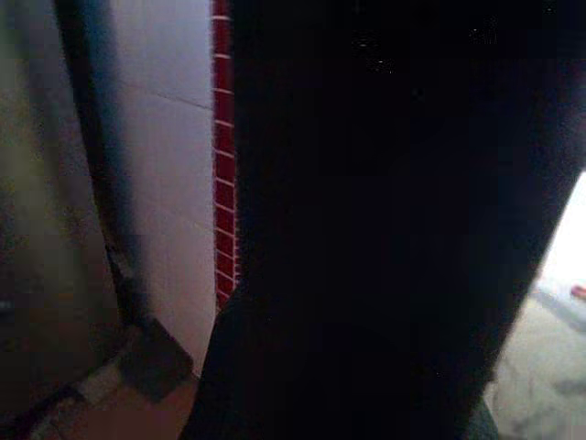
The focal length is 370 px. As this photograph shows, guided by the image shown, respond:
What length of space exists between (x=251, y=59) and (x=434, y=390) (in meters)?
0.06

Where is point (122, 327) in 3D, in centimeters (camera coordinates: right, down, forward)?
(-41.2, 27.5, 90.0)

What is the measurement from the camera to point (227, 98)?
1.861ft

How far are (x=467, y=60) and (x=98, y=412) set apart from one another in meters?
1.06

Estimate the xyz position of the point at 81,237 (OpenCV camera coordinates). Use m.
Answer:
(-0.436, 0.048, 0.765)

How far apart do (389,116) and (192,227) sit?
73.1cm

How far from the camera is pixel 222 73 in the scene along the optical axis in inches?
21.98

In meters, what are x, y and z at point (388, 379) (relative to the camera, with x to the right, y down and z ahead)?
(0.016, 0.027, 0.062)

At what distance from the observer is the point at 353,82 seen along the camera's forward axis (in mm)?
48

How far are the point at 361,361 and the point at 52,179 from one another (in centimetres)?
78.6

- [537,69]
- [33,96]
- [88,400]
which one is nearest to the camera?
[537,69]

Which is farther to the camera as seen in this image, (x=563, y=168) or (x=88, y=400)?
(x=88, y=400)

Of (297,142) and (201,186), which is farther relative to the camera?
(201,186)

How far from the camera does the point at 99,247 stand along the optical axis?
0.80 metres

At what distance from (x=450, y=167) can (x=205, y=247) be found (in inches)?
28.28

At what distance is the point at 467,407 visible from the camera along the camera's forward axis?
64 mm

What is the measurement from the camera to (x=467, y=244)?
0.173 feet

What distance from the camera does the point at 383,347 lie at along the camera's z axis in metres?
0.06

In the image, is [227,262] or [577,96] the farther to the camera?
[227,262]

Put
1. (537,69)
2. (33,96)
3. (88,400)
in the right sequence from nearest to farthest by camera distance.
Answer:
(537,69) → (33,96) → (88,400)

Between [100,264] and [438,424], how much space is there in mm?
878

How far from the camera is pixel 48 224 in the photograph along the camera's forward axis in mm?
709

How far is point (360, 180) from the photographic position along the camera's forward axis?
5.0cm
